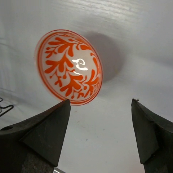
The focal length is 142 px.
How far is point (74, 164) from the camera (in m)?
0.40
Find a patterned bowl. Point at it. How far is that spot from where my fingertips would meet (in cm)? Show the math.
Where the fingertips would meet: pixel (100, 103), depth ≈ 14.9 cm
Patterned bowl: pixel (70, 67), depth ≈ 25.3 cm
Ahead = object depth − fingertip depth = 25.3 − 14.9 = 10.4 cm
Right of the fingertips ≈ -5.6 cm
Down from the fingertips ≈ -5.0 cm
Straight-line distance = √(ahead² + right² + down²) = √(10.4² + (-5.6)² + (-5.0)²) = 12.8 cm
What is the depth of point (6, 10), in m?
0.27
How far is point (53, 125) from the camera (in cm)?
10.3
